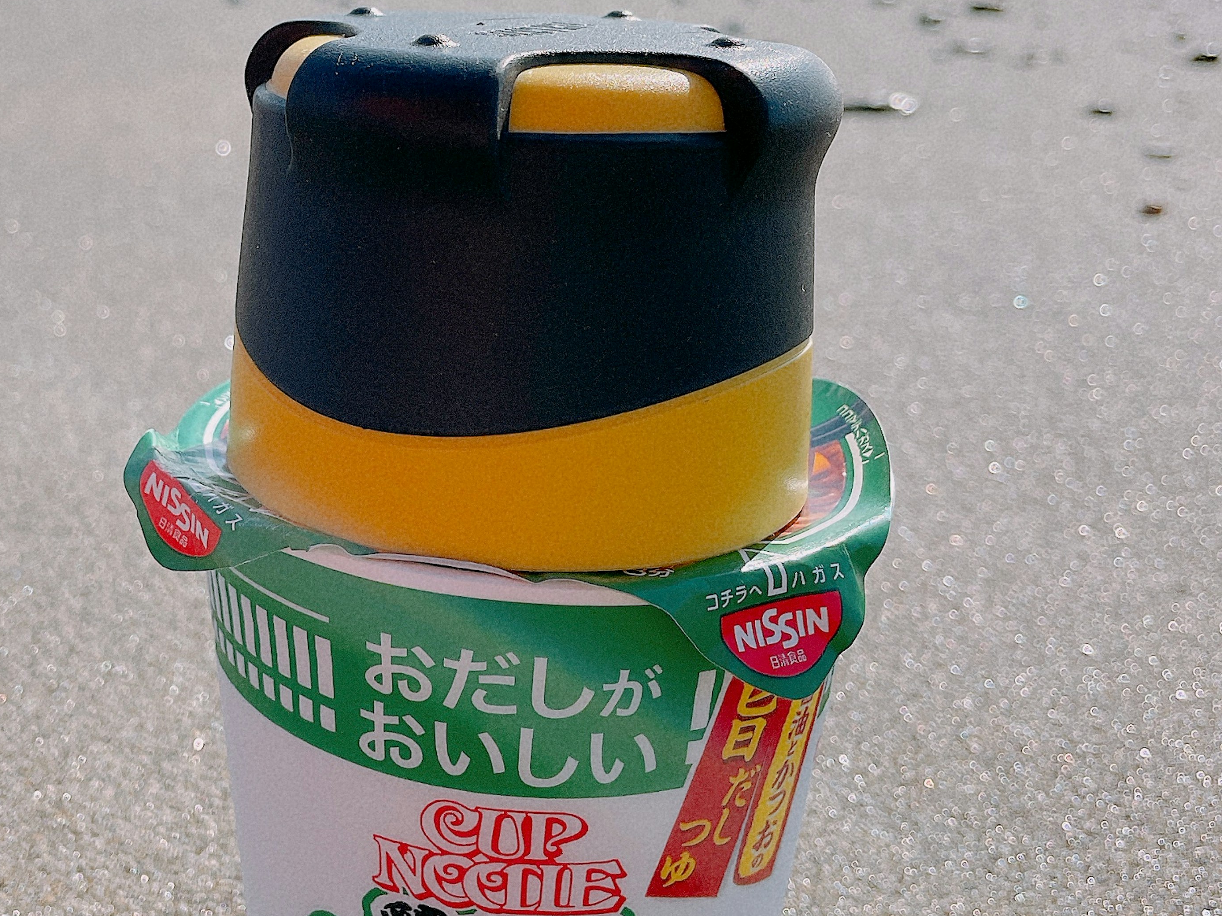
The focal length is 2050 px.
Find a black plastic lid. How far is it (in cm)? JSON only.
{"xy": [517, 225], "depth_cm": 27.7}
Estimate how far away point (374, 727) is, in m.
0.296
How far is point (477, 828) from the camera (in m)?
0.297
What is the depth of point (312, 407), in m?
0.296
